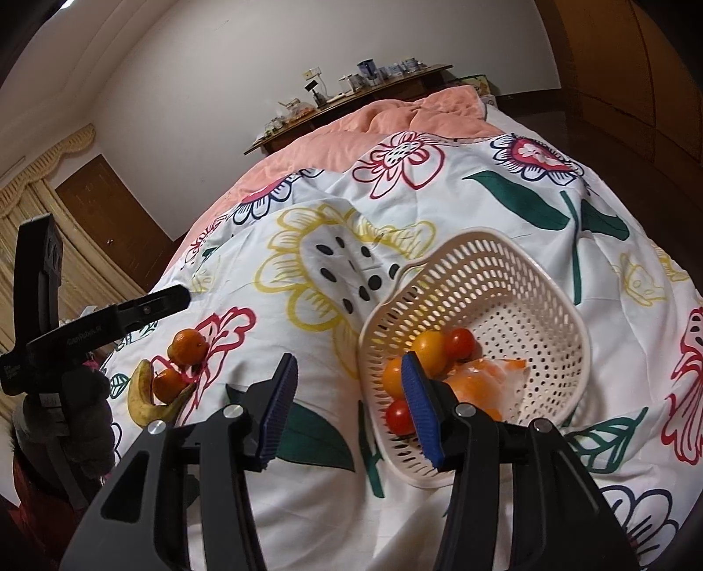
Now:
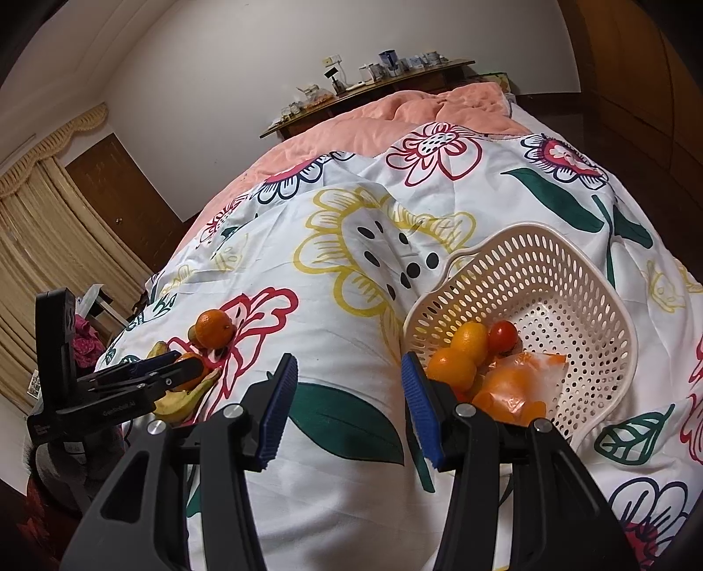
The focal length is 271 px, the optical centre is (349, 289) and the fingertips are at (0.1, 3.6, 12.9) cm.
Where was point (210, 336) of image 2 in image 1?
[185, 353]
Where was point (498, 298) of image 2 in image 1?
[455, 306]
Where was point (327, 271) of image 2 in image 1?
[283, 289]
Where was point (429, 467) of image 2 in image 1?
[380, 473]
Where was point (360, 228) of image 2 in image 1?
[318, 246]
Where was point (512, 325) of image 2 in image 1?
[469, 332]
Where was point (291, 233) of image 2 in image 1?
[255, 254]
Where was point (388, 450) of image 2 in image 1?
[335, 456]
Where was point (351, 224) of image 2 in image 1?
[310, 242]
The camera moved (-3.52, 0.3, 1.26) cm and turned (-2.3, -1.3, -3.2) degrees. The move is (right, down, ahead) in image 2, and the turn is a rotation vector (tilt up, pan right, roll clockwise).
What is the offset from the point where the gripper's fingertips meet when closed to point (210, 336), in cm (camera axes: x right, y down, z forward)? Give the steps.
Same point in image 1: (185, 353)
Lens distortion: too large to triangulate
Depth by eye ≈ 23.5 cm
Right of the camera ≈ -13.5 cm
Down from the camera ≈ 4.5 cm
Offset = (right, down, depth) - fingertips = (-13.5, 4.5, 23.5) - (0.1, 3.6, 12.9) = (-13.6, 0.9, 10.6) cm
Would the fingertips close on that exact spot? no
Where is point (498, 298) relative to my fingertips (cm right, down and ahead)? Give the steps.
Same point in image 1: (455, 306)
Lens distortion: too large to triangulate
Depth by eye ≈ 23.0 cm
Right of the camera ≈ 14.1 cm
Down from the camera ≈ 0.9 cm
Offset = (right, down, depth) - fingertips = (14.1, 0.9, 23.0) - (0.1, 3.6, 12.9) = (14.0, -2.7, 10.1) cm
Would the fingertips close on that exact spot? no
